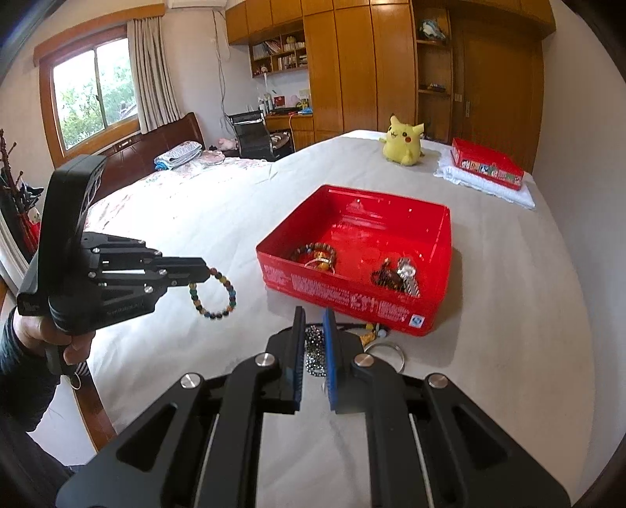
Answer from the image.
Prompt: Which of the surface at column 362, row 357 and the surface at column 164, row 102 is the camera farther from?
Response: surface at column 164, row 102

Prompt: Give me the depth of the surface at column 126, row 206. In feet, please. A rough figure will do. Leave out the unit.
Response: 5

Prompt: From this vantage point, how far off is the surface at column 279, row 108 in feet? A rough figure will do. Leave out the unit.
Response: 10

